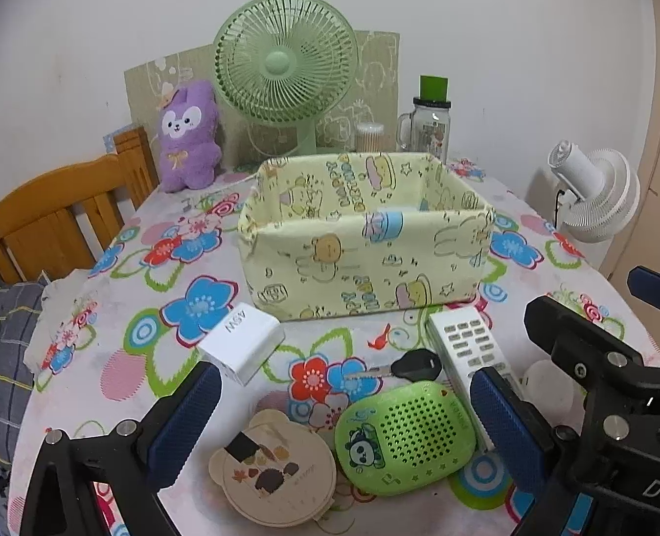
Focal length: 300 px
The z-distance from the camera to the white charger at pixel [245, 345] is 0.214 meters.
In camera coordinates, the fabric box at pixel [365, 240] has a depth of 0.206 meters.
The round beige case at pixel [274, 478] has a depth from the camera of 0.149 meters.
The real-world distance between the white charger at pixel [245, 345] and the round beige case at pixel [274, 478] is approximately 0.099 meters.
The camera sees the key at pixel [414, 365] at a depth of 0.216 meters.
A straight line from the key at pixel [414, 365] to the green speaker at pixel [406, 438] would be 0.062 meters long.
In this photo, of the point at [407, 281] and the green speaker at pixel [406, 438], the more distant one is the point at [407, 281].
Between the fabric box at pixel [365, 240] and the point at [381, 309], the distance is 0.076 meters.
